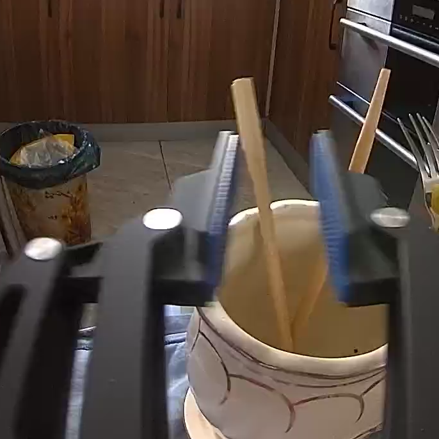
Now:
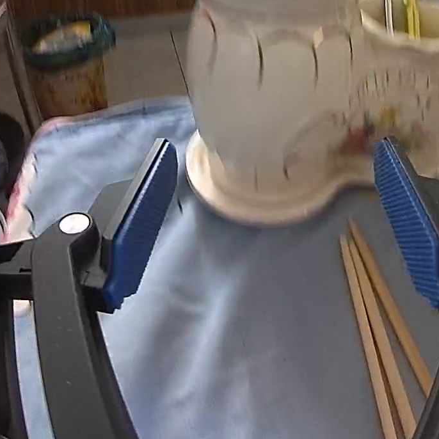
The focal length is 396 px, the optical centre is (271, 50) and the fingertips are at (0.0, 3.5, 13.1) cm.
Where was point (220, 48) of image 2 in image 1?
[234, 388]
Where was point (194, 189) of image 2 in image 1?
out of view
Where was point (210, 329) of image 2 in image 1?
out of view
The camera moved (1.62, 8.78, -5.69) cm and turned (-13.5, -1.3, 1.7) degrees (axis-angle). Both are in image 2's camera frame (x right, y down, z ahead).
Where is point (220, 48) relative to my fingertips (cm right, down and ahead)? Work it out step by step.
Same point in image 1: (234, 388)
Lens distortion: too large to triangulate
Depth by eye ≈ 17.2 cm
Right of the camera = (x − centre x) × depth / focal length = (220 − 271) × 17.2 / 396 = -2.2 cm
Down from the camera = (y − centre y) × depth / focal length = (48 − 50) × 17.2 / 396 = -0.1 cm
From the fingertips = (right, down, depth) − fingertips = (-2.2, -0.1, 17.2) − (0.0, 3.5, 13.1) = (-2.2, -3.6, 4.1) cm
If I closed now, would that point be between the fingertips? no
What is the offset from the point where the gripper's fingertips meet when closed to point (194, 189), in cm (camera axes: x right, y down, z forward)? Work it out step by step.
Same point in image 1: out of view, so can't triangulate
Depth by eye ≈ 22.1 cm
Right of the camera ≈ -4.6 cm
Down from the camera ≈ 8.3 cm
From the fingertips = (right, down, depth) − fingertips = (-4.6, 8.3, 22.1) − (0.0, 3.5, 13.1) = (-4.6, 4.8, 9.0) cm
If I closed now, would that point be between the fingertips? no
